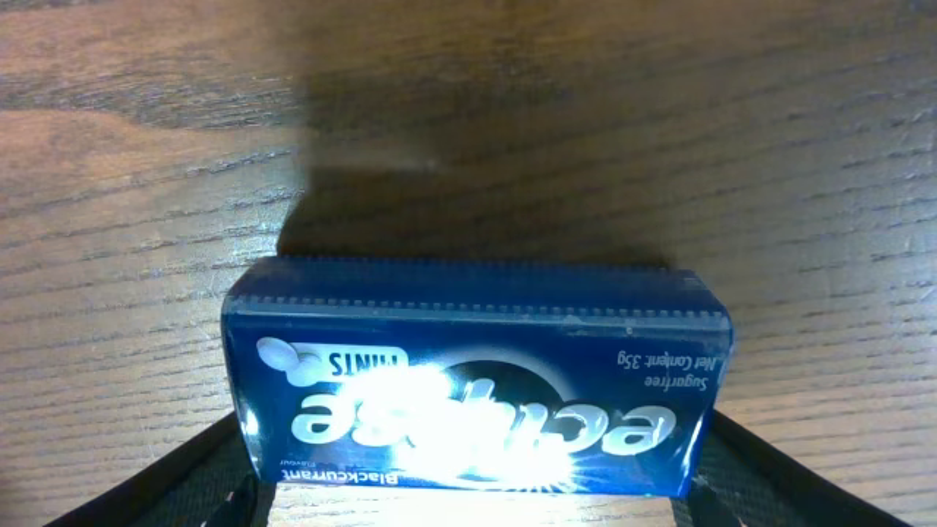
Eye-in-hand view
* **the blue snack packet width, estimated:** 3.9 cm
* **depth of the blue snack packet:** 7.3 cm
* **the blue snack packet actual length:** 7.6 cm
